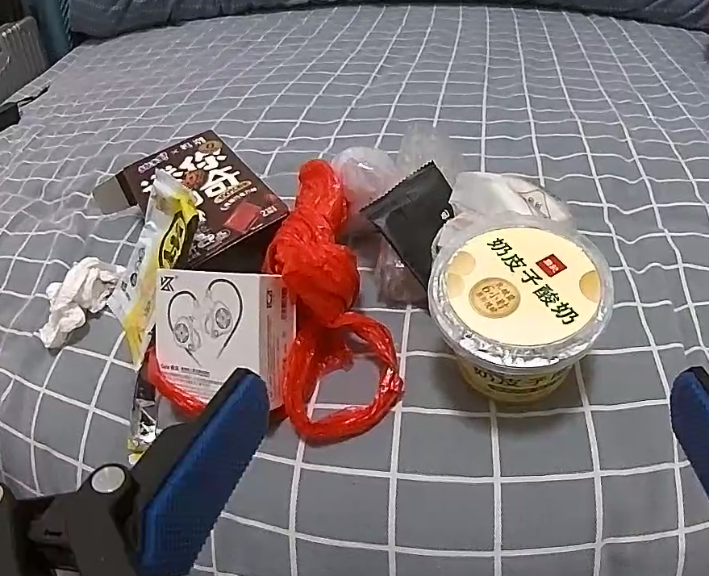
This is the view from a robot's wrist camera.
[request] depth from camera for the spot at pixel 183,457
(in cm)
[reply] ~8.7 cm.
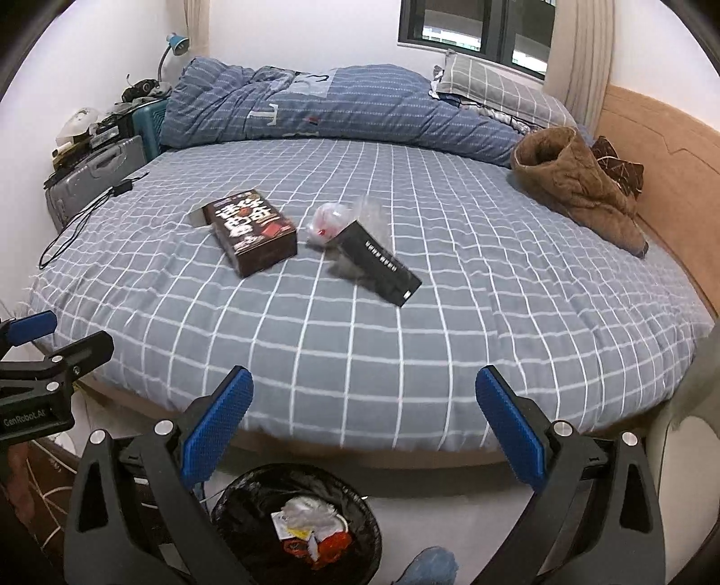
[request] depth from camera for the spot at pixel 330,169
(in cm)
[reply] ~66.2 cm.
